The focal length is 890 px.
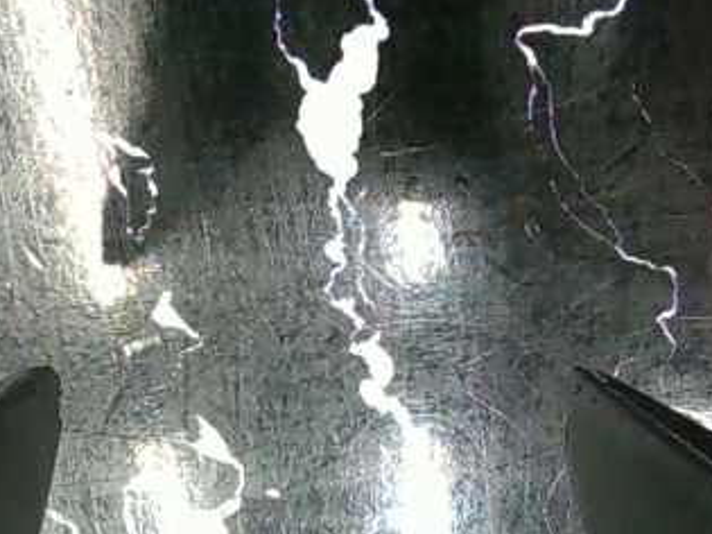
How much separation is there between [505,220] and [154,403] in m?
0.08

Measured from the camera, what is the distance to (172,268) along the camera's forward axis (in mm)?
162

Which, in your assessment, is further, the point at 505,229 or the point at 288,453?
the point at 288,453

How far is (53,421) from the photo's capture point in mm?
147

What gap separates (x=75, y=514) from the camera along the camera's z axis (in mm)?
199

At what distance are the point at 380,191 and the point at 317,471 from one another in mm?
69

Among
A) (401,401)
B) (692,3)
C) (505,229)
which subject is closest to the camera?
(692,3)

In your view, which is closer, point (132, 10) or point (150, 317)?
point (132, 10)

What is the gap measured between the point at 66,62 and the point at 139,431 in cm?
8.1

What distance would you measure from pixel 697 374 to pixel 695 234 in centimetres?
3.2

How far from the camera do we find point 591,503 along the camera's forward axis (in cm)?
13.8

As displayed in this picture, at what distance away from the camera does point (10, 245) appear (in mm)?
160

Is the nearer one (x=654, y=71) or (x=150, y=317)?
(x=654, y=71)

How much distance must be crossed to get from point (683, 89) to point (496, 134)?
0.03 meters

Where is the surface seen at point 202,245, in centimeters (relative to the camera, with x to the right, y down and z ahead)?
(-2.8, -0.4, 16.0)

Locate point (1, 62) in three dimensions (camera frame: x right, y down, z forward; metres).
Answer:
(-0.058, -0.033, 0.141)

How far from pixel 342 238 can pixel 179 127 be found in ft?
0.11

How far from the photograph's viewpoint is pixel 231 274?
163mm

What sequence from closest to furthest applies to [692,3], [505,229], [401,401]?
[692,3], [505,229], [401,401]

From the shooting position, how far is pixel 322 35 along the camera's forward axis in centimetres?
13.9

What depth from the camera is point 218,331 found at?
0.17m

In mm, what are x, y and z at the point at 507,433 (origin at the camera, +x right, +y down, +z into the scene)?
(31, 34, 183)

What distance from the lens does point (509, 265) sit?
161 millimetres
